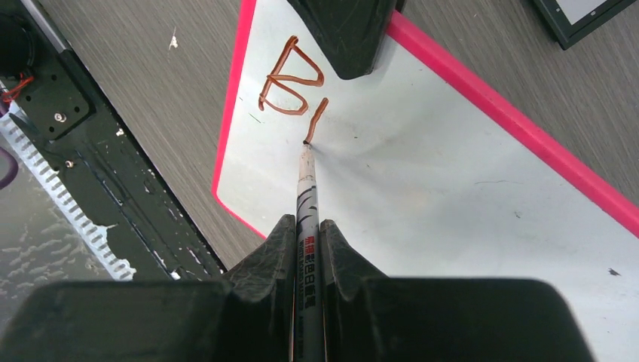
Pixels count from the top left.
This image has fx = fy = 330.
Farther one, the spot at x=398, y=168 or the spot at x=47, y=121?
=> The spot at x=47, y=121 is the farther one.
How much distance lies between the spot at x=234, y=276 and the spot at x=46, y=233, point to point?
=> I get 43.9 centimetres.
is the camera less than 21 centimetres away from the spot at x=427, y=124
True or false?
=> True
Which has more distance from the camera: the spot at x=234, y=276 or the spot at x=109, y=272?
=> The spot at x=109, y=272, by depth.
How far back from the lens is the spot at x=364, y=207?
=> Looks like 19.9 centimetres.
